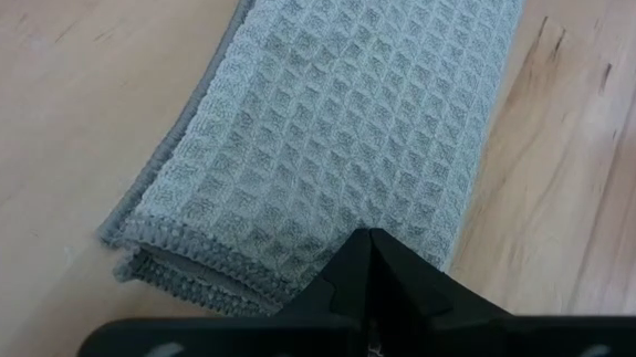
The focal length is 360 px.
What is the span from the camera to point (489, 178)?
110mm

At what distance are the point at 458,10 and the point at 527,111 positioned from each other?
0.04 metres

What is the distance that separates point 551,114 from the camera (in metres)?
0.12

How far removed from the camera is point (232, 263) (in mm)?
87

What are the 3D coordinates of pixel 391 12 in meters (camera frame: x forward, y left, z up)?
(0.113, -0.023, 0.053)

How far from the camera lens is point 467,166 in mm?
110

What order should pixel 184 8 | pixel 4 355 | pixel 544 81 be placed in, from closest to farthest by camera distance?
1. pixel 4 355
2. pixel 184 8
3. pixel 544 81

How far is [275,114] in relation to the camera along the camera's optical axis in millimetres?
97

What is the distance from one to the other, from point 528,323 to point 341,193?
68mm

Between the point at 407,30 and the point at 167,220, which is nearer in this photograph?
the point at 167,220

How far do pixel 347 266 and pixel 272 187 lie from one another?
0.03 m

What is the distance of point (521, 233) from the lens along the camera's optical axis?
109 mm

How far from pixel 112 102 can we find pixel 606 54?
0.547ft

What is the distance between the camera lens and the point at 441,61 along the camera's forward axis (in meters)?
0.12

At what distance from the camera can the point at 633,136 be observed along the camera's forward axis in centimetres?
12.5

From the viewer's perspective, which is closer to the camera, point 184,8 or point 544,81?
point 184,8

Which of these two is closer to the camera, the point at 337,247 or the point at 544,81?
the point at 337,247

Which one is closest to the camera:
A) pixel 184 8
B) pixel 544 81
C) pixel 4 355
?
pixel 4 355

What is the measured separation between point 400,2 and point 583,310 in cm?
11.5

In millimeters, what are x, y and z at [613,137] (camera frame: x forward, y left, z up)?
(123, -106, 15)

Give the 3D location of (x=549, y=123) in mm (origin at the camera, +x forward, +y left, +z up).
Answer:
(118, -79, 19)

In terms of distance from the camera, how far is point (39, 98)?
3.49 inches

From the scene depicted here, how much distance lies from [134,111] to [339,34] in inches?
2.37
